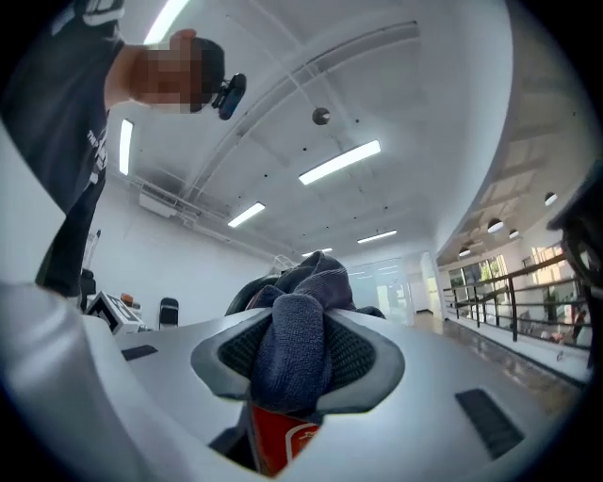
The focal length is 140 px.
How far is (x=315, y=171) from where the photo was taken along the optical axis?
1977mm

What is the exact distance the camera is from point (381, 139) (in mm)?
2188

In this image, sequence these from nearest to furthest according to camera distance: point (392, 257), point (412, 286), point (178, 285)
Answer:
point (178, 285) < point (412, 286) < point (392, 257)

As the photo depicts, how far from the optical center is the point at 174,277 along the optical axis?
2.936m

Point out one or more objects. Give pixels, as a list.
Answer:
- cloth (293,344)

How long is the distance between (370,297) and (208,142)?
6.210 meters

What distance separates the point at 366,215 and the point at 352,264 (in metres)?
2.037

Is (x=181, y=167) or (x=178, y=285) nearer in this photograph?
(x=181, y=167)

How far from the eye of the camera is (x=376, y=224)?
481.1 cm

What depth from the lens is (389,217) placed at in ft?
14.657

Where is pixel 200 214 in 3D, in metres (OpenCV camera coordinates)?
(-2.351, -0.595, 2.961)

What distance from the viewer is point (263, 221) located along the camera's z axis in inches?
190.61

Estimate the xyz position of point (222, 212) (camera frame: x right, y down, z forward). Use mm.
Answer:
(-2457, -867, 4220)

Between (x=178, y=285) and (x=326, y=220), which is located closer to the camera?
(x=178, y=285)

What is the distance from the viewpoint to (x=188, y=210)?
123.33 inches

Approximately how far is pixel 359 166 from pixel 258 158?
2.186 meters

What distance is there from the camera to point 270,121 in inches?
77.61

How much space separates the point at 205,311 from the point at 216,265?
1353 millimetres
